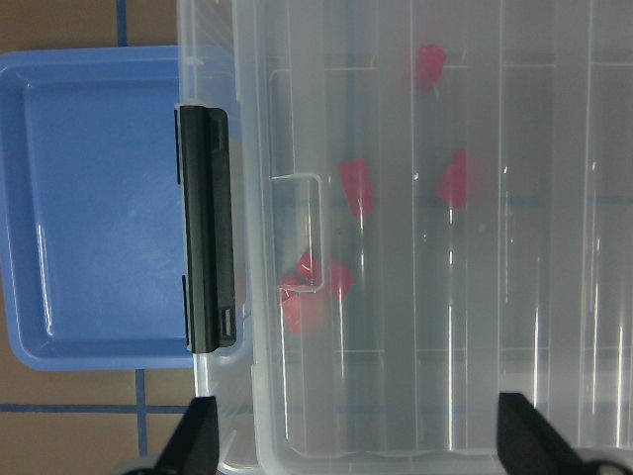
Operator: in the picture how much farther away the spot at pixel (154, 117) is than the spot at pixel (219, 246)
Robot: 15.6 cm.
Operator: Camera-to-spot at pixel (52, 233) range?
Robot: 50.5 cm.
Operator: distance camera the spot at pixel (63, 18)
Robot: 48.1 cm.
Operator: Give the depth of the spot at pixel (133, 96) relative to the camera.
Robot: 48.7 cm.
